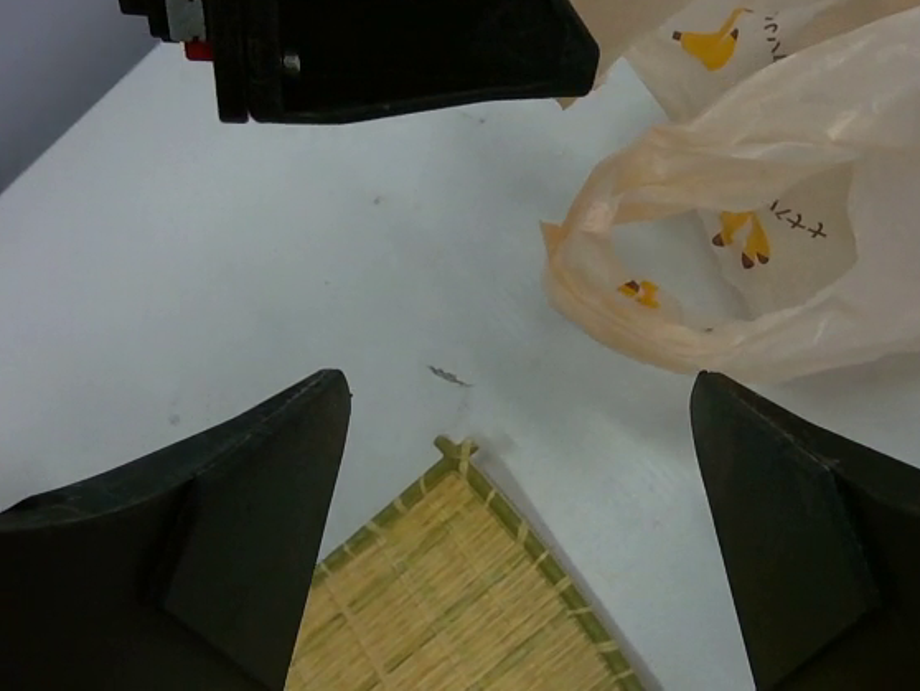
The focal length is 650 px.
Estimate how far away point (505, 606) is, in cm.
31.6
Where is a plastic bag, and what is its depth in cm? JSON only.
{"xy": [864, 183], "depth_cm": 18.0}
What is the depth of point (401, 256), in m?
0.404
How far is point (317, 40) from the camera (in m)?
0.121
